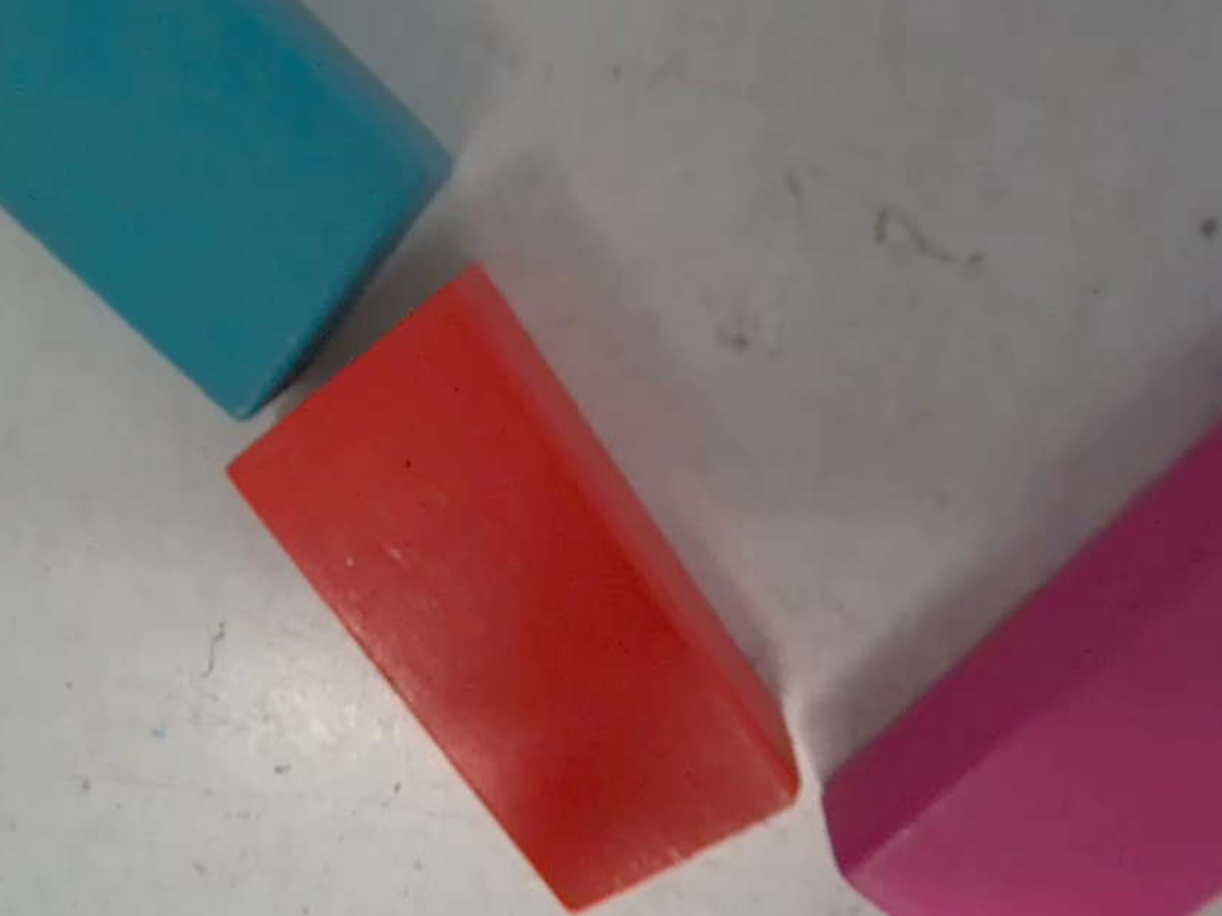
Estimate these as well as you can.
Question: What gripper opening do I need for the red wooden brick near <438, 487>, in cm? Round it. Tell me briefly.
Answer: The breadth of the red wooden brick near <438, 487> is about 3 centimetres.

Question: What would a ruler say the red wooden brick near <438, 487> is, lengthwise, in cm? Round it. Tell me briefly.
Answer: The object referred to as the red wooden brick near <438, 487> is roughly 6 centimetres long.

Question: For this image, determine the depth of the red wooden brick near <438, 487>. Answer in cm. Round it. Tell me briefly.
Answer: The camera sees the red wooden brick near <438, 487> at a depth of 9 centimetres.

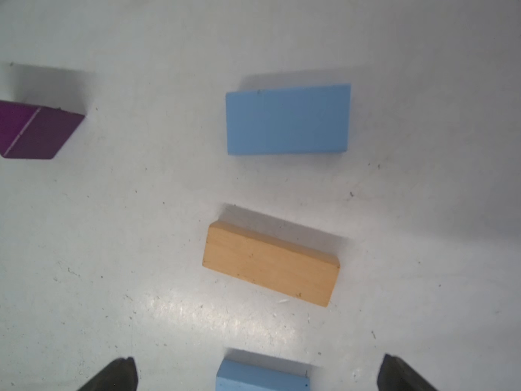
Question: What would a ruler say the light blue block near <284, 120> is, lengthwise, in cm? Round it. Tell me briefly.
Answer: The object referred to as the light blue block near <284, 120> is roughly 6 centimetres long.

Question: For this image, determine the depth of the light blue block near <284, 120>. Answer in cm. Round it. Tell me briefly.
Answer: The camera sees the light blue block near <284, 120> at a depth of 13 centimetres.

